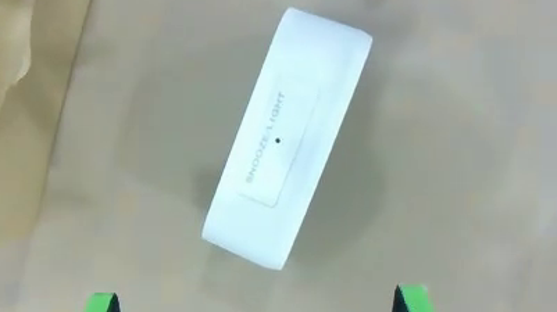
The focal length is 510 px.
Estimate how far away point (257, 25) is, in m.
0.316
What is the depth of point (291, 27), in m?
0.245
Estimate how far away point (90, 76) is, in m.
0.333
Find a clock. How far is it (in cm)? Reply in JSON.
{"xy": [288, 139], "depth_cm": 24.9}
